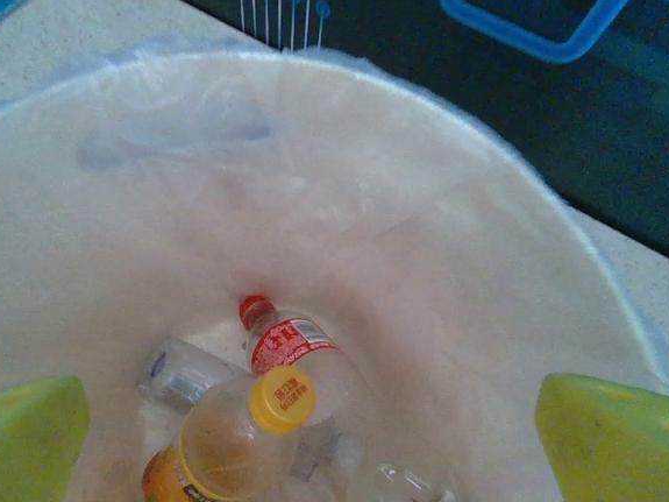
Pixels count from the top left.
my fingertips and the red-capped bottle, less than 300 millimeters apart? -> Yes
